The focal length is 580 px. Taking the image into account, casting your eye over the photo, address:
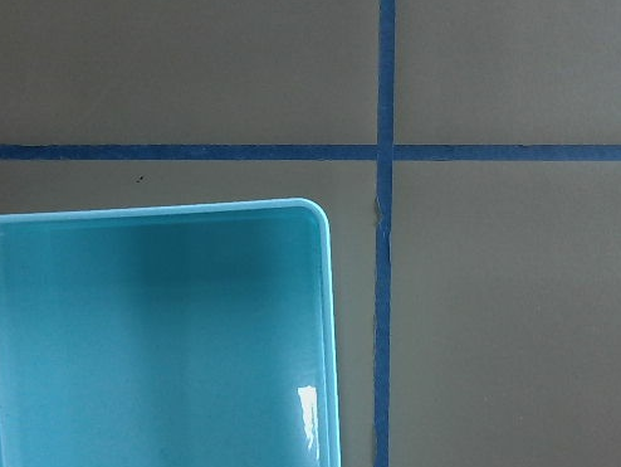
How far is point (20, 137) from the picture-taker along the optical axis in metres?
0.394

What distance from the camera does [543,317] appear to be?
1.247 ft

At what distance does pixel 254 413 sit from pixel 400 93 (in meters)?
0.233

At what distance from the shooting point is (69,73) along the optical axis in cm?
39.0

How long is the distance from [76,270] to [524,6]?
0.341 metres

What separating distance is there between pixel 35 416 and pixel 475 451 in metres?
0.298

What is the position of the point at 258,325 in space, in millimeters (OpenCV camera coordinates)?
(-35, 61, 389)

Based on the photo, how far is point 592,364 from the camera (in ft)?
1.246

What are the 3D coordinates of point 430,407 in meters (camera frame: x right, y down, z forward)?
(0.081, 0.117, 0.388)

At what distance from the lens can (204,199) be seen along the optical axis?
1.280 feet

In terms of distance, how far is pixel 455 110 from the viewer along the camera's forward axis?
37.6 centimetres

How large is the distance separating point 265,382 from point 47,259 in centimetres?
16.7

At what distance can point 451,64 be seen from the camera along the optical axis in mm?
374

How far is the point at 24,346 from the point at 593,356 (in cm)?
38.1

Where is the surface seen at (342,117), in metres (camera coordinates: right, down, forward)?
(0.021, -0.076, 0.380)

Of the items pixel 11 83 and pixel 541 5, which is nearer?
pixel 541 5

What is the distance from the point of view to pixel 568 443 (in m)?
0.384

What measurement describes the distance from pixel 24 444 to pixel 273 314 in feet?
0.633

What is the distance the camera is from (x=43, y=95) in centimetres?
39.2
